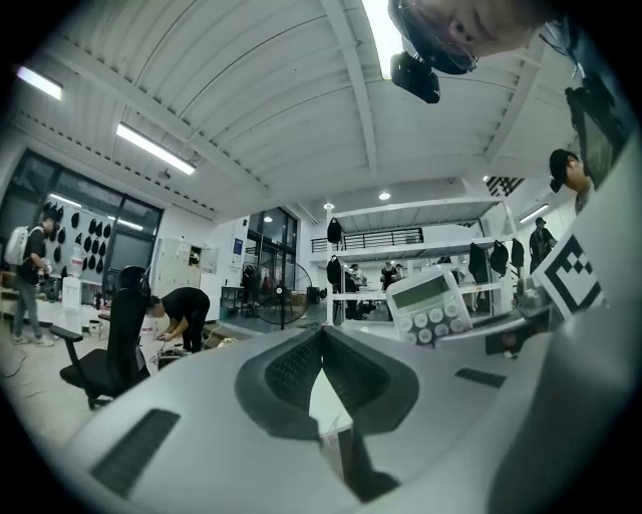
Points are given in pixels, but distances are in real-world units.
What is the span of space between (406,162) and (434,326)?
2.586 meters

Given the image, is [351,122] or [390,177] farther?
[390,177]

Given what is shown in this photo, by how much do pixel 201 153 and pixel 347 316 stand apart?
3132 mm

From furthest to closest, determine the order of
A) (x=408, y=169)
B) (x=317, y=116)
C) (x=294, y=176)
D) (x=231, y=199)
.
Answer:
(x=231, y=199) → (x=294, y=176) → (x=408, y=169) → (x=317, y=116)

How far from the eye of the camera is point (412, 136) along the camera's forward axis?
1.453 meters

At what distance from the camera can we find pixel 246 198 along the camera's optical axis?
2.847 m

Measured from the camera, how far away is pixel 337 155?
1.888 metres

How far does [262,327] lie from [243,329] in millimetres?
368

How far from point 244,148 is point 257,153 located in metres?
0.192

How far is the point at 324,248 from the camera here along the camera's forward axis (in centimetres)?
827.1

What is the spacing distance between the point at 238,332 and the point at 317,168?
3.112 meters

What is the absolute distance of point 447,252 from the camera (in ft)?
4.487

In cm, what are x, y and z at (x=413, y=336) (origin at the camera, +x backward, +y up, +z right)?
(-15.3, -9.9, 11.1)

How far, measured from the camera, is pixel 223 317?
2920mm

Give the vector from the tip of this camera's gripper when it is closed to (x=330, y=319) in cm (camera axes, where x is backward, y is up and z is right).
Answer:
(-122.4, -54.6, 7.8)

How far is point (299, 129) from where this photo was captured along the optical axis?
147.3cm

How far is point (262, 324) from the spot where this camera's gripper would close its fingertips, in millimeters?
3347

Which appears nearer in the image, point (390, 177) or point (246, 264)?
point (390, 177)

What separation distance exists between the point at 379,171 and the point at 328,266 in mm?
1719

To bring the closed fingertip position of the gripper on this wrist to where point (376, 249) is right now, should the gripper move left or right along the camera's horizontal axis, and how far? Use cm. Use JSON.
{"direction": "right", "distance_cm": 49.9}

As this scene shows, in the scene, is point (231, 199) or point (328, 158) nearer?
point (328, 158)

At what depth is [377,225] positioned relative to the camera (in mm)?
1838

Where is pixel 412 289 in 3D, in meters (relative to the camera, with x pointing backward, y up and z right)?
(-0.174, -0.044, 0.117)

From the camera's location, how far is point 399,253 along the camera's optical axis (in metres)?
1.427

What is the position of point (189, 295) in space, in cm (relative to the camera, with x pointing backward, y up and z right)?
(-149.5, -50.6, -163.9)

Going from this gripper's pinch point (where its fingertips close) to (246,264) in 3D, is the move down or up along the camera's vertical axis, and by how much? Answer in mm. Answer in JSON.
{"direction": "down", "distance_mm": 241}

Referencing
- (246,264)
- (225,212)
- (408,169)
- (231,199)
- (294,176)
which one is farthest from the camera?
(246,264)
